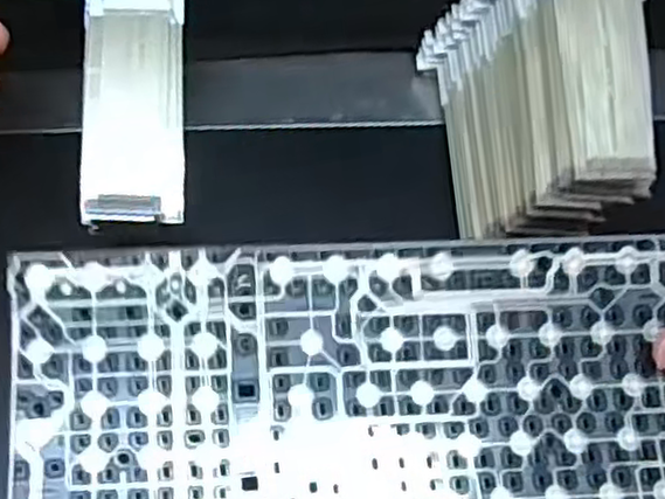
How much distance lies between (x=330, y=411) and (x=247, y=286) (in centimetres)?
5.2

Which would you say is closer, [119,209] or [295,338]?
[295,338]

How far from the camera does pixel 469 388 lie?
0.943 feet

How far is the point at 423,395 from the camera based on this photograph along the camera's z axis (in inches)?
11.19

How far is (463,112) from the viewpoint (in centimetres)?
38.4

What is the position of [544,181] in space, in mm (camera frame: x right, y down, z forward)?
(81, -25, 331)

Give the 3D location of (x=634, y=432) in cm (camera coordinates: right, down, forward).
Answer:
(10.5, 6.5, 29.0)

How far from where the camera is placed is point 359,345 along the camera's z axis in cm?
28.6

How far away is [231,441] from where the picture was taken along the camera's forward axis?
0.268 m

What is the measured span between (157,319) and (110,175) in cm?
7.2

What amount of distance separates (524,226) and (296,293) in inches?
4.16

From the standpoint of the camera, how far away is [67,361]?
0.888 ft

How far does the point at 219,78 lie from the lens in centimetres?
39.6

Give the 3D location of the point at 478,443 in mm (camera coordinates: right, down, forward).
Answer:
(50, 68, 280)

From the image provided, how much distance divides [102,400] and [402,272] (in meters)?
0.114

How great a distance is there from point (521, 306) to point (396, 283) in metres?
0.046

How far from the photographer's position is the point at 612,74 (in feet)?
1.081

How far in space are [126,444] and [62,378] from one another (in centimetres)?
3.2

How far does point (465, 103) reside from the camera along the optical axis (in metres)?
0.383
